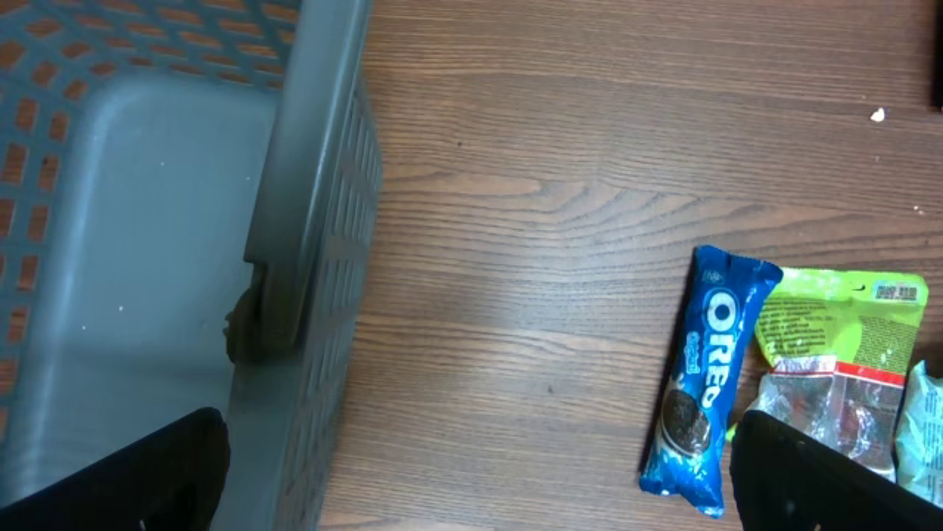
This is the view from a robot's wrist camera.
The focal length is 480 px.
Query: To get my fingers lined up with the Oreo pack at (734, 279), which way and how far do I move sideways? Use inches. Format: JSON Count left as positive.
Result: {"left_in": -7.9}
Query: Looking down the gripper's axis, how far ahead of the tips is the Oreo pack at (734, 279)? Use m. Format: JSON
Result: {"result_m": 0.253}
